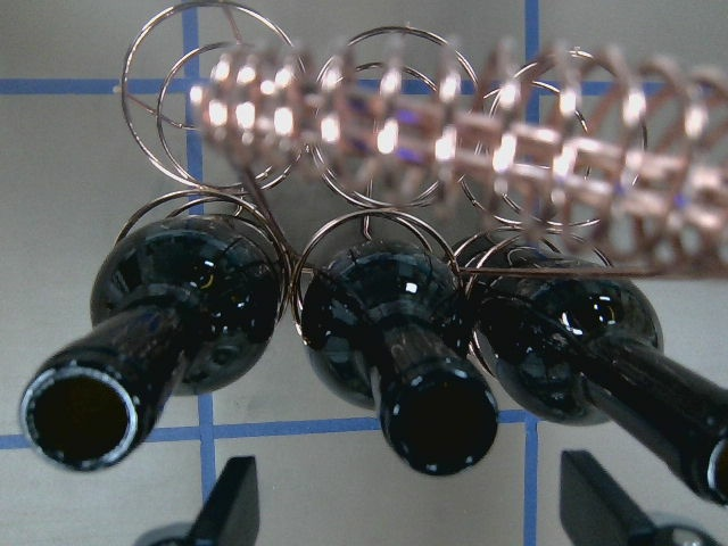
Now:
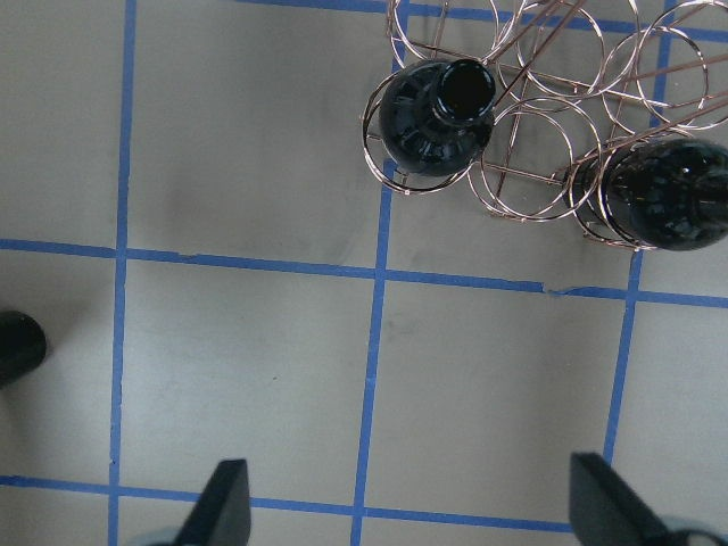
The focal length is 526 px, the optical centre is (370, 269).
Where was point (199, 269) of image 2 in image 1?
out of view
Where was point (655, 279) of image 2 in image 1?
hidden
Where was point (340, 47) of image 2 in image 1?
[114, 140]
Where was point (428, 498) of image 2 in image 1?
out of view
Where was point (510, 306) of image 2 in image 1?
[383, 450]
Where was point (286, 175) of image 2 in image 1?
[57, 317]
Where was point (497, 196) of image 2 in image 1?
hidden
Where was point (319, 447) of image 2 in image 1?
out of view
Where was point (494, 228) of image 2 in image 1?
hidden
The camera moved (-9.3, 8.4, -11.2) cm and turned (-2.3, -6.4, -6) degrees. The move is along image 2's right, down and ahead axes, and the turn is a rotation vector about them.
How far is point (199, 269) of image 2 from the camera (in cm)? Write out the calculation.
Match in image 1: out of view, so can't triangulate
Estimated depth ≈ 49.6 cm
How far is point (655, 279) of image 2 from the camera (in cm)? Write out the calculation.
Match in image 1: hidden, so can't triangulate
Estimated depth ≈ 49.4 cm
